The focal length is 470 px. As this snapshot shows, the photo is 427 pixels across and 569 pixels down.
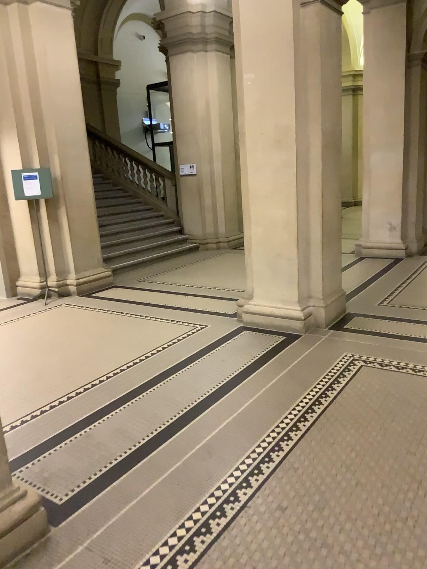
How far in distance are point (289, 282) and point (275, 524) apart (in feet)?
9.27

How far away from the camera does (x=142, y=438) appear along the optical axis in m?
2.98

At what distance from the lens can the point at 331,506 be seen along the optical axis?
2275 millimetres

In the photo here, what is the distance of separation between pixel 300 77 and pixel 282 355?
2.57 metres

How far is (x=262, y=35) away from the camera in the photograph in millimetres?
4352

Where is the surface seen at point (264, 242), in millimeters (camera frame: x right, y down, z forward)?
(526, -363, 4762)

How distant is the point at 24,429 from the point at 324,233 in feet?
10.4

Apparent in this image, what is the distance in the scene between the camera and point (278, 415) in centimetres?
315

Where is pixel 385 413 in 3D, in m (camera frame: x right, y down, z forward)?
(1.12, 0.88, 3.07)

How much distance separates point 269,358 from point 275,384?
1.67 ft

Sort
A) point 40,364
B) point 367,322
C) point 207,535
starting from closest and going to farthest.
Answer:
point 207,535 < point 40,364 < point 367,322

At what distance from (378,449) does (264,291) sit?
2.41 metres

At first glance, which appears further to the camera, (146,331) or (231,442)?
(146,331)

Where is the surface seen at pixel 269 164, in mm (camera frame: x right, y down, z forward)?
(544, -1095, 4539)

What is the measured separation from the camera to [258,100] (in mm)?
4469

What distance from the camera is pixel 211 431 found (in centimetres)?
301

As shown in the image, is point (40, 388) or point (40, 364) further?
point (40, 364)

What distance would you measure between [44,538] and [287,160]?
3.56 m

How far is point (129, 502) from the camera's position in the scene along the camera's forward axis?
2.39m

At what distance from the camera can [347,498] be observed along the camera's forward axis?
7.65 ft

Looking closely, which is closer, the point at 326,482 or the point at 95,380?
the point at 326,482

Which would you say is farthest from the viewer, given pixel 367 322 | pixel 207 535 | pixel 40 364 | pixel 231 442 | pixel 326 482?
pixel 367 322

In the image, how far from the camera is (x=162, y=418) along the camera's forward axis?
10.5ft
